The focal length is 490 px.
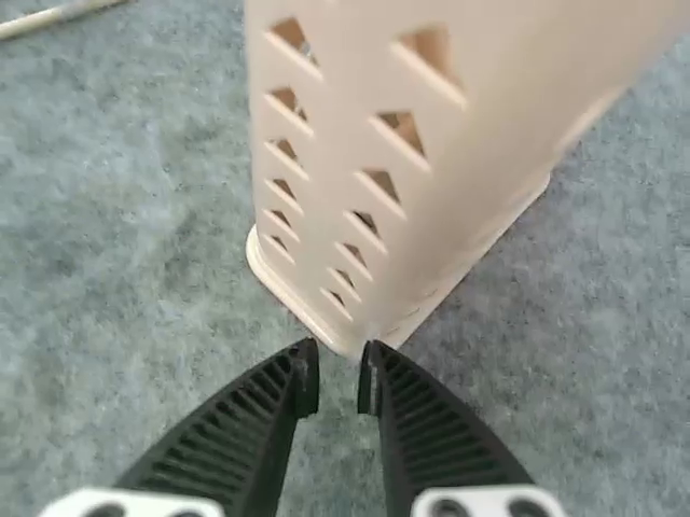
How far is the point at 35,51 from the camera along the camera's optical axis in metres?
0.198

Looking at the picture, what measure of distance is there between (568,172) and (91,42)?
0.210 meters

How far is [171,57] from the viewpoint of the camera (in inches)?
8.13

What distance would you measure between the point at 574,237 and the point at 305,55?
0.151m

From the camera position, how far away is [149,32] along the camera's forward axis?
21.0 cm

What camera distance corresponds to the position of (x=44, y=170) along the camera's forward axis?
0.571ft

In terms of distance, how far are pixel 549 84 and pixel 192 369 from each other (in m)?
0.129

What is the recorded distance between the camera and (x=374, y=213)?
103 millimetres

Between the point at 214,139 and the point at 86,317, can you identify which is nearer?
the point at 86,317

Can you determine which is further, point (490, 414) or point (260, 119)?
point (490, 414)

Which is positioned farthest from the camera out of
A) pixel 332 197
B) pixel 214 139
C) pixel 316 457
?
pixel 214 139

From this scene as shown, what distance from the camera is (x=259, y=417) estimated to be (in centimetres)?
9.7

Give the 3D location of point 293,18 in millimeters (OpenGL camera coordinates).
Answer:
(-8, 41, -85)

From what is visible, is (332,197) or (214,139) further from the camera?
(214,139)

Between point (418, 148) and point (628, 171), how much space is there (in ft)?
0.585

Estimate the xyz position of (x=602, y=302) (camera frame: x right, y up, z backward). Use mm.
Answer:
(100, -18, -187)

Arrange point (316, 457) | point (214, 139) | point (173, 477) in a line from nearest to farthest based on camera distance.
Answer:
point (173, 477) < point (316, 457) < point (214, 139)

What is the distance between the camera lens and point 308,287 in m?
0.154

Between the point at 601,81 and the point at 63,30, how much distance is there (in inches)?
8.62

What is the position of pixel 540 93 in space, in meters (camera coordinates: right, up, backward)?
(0.026, 0.021, -0.063)

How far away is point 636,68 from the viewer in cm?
6.0

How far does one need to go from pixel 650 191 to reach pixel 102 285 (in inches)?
8.83

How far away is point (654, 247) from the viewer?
0.202 meters
